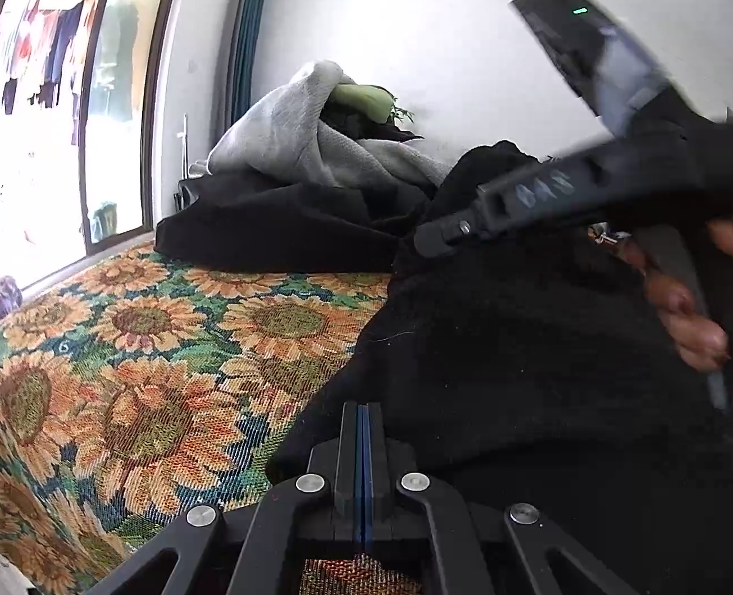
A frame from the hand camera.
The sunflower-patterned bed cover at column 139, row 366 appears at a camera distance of 5.4 inches.
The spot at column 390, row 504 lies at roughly 2.8 inches from the camera.
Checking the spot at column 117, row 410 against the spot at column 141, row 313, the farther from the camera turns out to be the spot at column 141, row 313.
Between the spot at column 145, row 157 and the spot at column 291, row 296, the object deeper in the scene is the spot at column 145, row 157.
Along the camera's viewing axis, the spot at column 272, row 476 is 4.0 inches out.
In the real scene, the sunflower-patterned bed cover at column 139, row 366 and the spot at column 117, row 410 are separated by 1.1 inches, point to point.
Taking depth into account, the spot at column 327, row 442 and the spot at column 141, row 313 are 6.1 inches apart.
